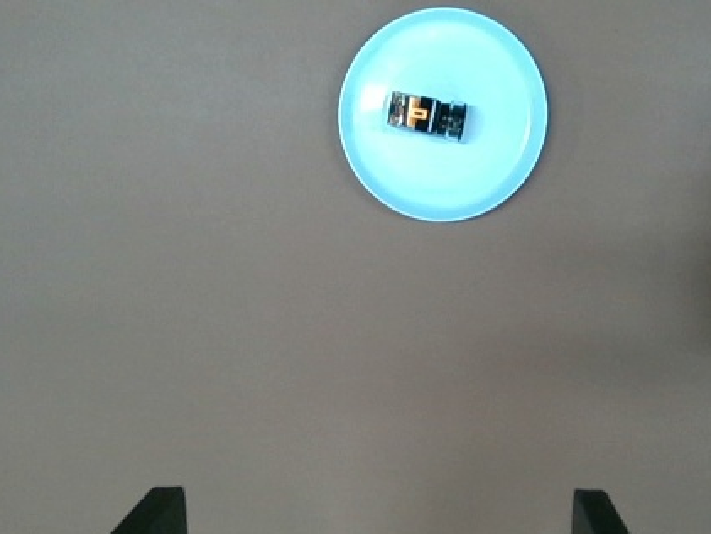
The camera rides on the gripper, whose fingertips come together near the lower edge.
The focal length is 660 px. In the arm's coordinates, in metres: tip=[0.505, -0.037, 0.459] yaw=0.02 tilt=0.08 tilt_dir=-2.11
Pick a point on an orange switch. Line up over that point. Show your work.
Orange switch: at (431, 117)
Spot straight below the gripper: (430, 267)
Gap right in the image: about 0.005 m
Gap up in the image: about 0.136 m
Image right, in the arm's axes = (cos(yaw), sin(yaw)) = (cos(0.02), sin(0.02)) = (1.000, 0.020)
Image up, in the arm's axes = (-sin(yaw), cos(yaw)) = (-0.020, 1.000)
Move = gap right * image right + gap up * image up = 0.005 * (1.000, 0.020) + 0.136 * (-0.020, 1.000) = (0.002, 0.136) m
Target = tip + move = (0.505, -0.037) + (0.002, 0.136) = (0.507, 0.099) m
Distance to move = sqrt(0.002^2 + 0.136^2) = 0.136 m
Lined up already (within 0.02 m)? 0.136 >= 0.02, so no
